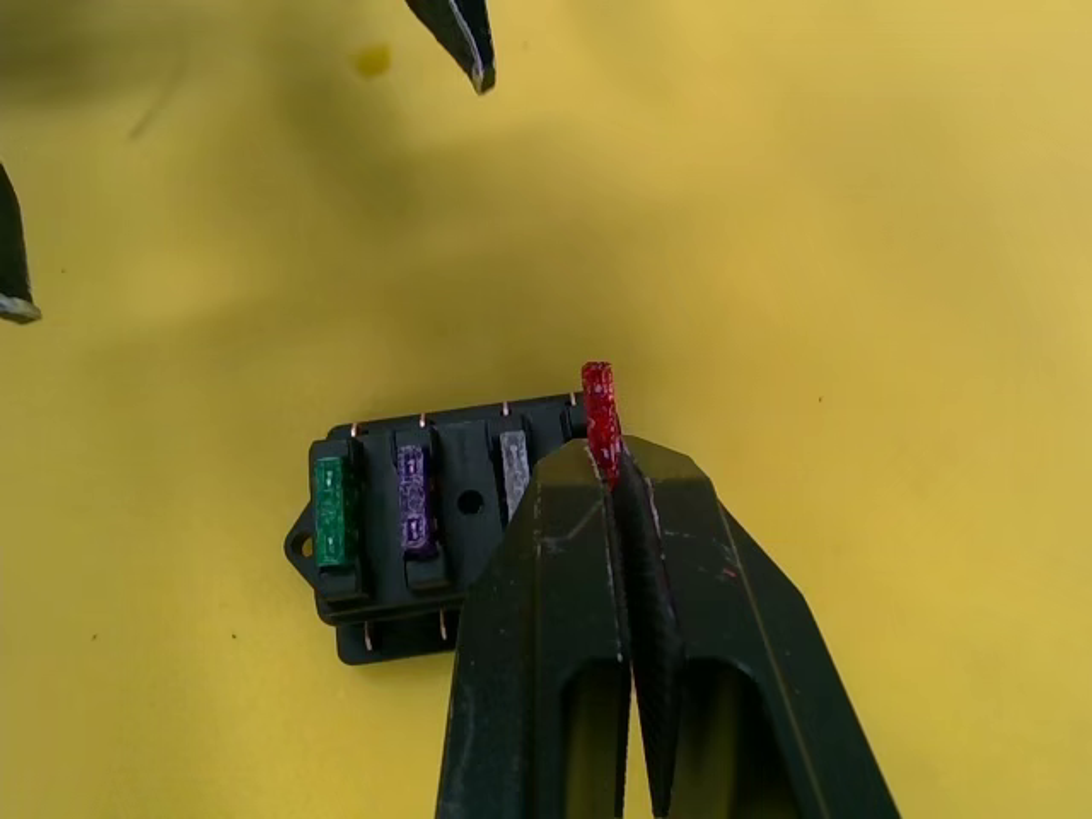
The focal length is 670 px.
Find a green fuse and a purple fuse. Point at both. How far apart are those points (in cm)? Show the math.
Green fuse: at (335, 533), depth ≈ 12.8 cm
Purple fuse: at (418, 545), depth ≈ 12.4 cm
Offset in the image plane ≈ 1.7 cm
Depth offset = 12.8 - 12.4 = 0.4 cm
Straight-line distance = sqrt(offset in the image plane^2 + depth offset^2) = sqrt(1.7^2 + 0.4^2) = 1.7 cm
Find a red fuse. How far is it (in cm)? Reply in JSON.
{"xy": [604, 430], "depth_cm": 9.2}
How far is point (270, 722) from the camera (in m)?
0.137
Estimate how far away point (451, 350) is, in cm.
16.5
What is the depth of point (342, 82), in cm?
19.0
